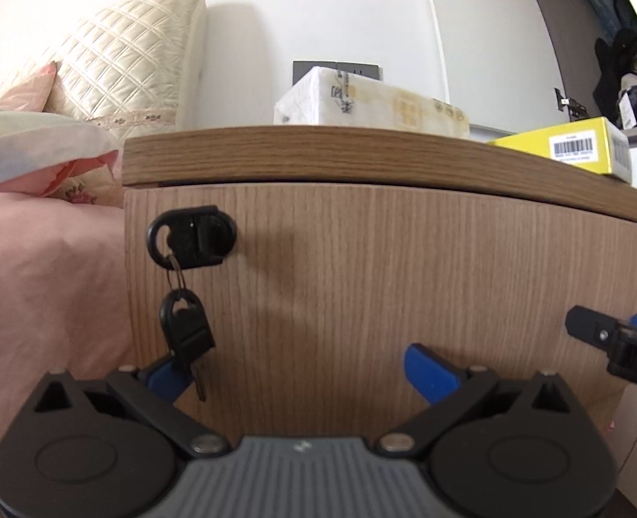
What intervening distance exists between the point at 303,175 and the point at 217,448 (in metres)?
0.115

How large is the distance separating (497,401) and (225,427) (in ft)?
0.447

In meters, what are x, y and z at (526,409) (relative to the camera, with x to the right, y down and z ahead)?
(0.053, 0.037, 0.062)

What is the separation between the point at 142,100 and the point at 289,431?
20.52 inches

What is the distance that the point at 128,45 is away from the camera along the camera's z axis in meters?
0.409

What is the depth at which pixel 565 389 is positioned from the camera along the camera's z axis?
0.220 feet

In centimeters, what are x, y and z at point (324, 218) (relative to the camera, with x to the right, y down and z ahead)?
(0.3, -1.8, 14.5)

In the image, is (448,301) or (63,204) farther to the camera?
(63,204)

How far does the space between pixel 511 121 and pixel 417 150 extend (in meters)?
0.612

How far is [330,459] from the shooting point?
53 mm

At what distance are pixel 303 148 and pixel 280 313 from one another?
0.077 meters

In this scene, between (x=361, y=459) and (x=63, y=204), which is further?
(x=63, y=204)

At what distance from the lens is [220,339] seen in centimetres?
14.7

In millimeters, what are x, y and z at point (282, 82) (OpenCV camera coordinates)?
(-66, -346, 560)

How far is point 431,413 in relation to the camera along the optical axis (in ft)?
0.224

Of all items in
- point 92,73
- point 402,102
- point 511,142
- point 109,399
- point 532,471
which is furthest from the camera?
point 92,73

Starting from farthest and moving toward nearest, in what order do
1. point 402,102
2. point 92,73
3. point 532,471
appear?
point 92,73
point 402,102
point 532,471

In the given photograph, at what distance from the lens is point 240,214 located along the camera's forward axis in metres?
0.142

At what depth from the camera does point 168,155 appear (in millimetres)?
135

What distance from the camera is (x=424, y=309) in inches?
5.97

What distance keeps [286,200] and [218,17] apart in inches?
26.36

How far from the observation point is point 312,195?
14.3cm

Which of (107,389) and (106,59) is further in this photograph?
(106,59)
